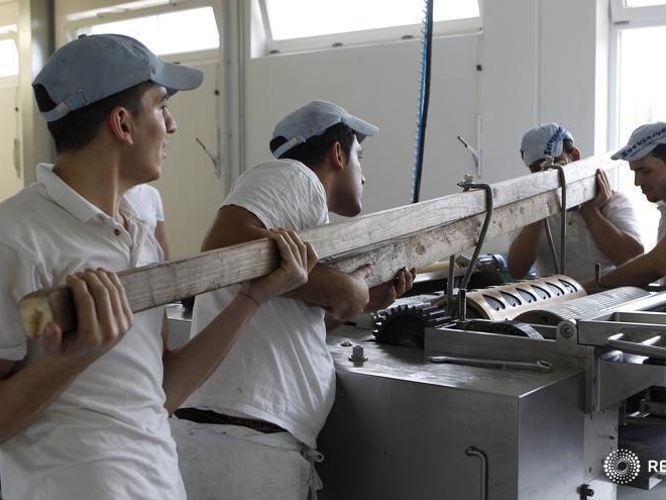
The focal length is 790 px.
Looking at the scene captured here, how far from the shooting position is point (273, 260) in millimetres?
1070

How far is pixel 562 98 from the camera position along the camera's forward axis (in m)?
3.90

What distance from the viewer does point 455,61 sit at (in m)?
4.25

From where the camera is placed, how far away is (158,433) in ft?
3.30

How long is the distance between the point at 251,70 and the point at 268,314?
4.05m

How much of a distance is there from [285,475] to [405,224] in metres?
0.49

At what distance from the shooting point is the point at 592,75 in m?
3.80

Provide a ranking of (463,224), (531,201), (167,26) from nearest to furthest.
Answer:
(463,224) → (531,201) → (167,26)

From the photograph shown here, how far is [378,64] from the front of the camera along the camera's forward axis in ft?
14.9

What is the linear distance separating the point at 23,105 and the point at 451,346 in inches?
223

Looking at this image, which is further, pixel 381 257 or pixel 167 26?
pixel 167 26

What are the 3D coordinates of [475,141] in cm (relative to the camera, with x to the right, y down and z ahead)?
(76, -57, 419)

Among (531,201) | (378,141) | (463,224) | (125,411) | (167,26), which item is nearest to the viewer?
(125,411)

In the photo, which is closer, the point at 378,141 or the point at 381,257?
the point at 381,257

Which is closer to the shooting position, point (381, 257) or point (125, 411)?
point (125, 411)

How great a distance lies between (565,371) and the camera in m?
1.39

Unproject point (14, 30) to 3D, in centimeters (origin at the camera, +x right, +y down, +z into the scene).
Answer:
(-265, -182, 658)

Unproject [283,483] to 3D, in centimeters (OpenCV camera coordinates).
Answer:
(-8, 39, 131)

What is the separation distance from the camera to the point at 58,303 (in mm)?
758

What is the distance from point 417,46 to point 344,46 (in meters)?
0.52

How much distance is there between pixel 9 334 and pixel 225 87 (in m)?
4.53

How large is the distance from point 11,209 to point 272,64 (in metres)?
4.26

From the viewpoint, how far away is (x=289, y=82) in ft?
16.2
